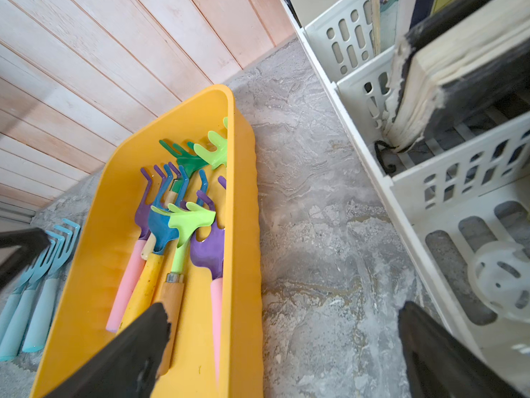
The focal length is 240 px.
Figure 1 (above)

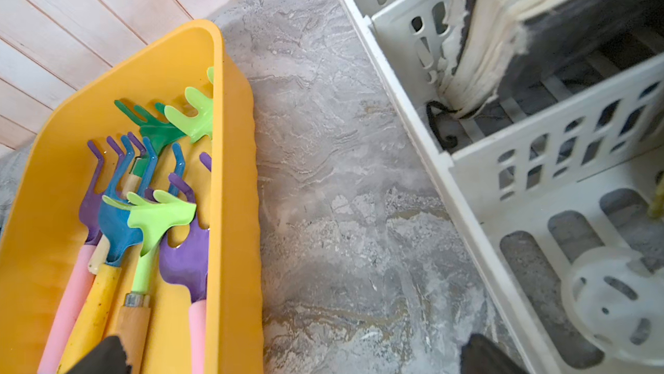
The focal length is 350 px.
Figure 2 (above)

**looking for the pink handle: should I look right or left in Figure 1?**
Left.

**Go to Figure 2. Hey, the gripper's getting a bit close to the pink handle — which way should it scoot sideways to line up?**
Left.

